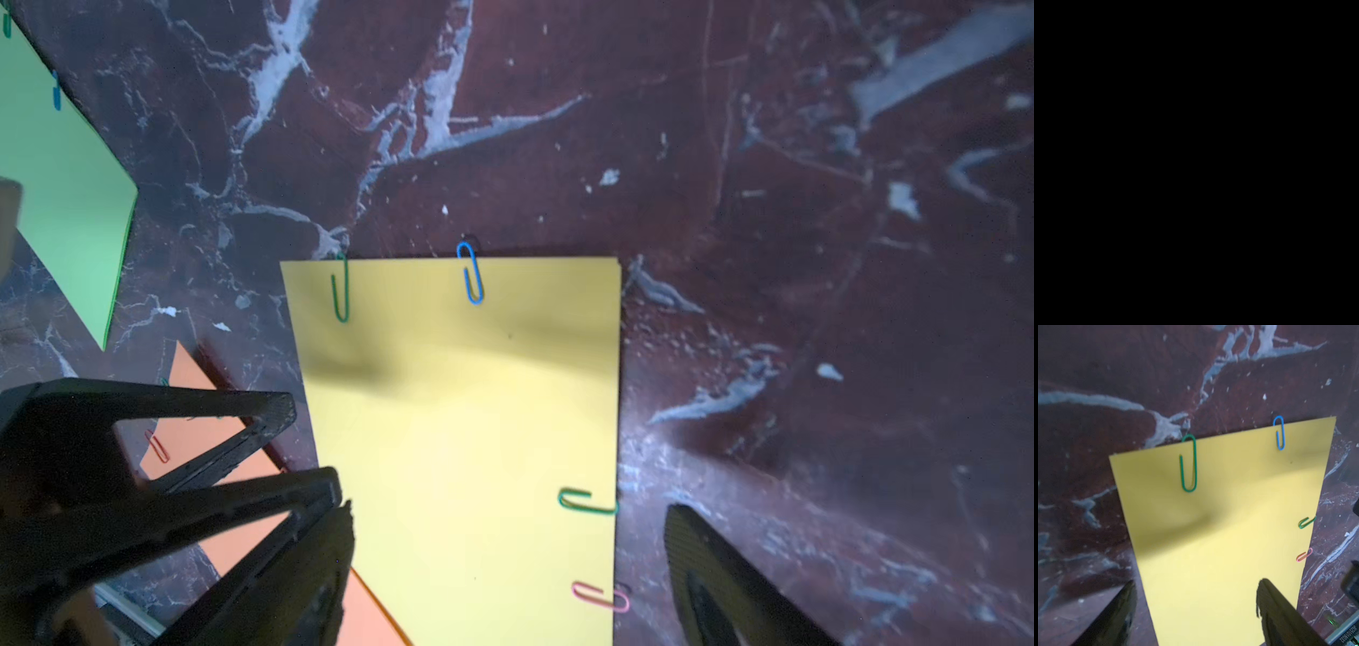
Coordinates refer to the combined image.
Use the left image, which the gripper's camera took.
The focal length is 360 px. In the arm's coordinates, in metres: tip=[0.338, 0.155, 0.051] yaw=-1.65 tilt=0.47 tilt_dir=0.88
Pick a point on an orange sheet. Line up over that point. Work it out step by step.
Orange sheet: pixel (196, 439)
Going straight down, the gripper lands at: (554, 446)
Offset right in the picture ~ -0.244 m
Offset up in the picture ~ -0.053 m
Picture right, in the arm's axes = (cos(yaw), sin(yaw)) = (cos(-1.65), sin(-1.65)) = (-0.079, -0.997)
Picture up, in the arm's axes = (-sin(yaw), cos(yaw)) = (0.997, -0.079)
Move = offset right * picture right + offset up * picture up = -0.244 * (-0.079, -0.997) + (-0.053) * (0.997, -0.079) = (-0.034, 0.247) m
Goal = tip + move = (0.338, 0.155) + (-0.034, 0.247) = (0.304, 0.402) m
Distance to move = sqrt((-0.034)**2 + 0.247**2) = 0.249 m
Lined up before moving (within 0.02 m)? 0.249 >= 0.02, so no
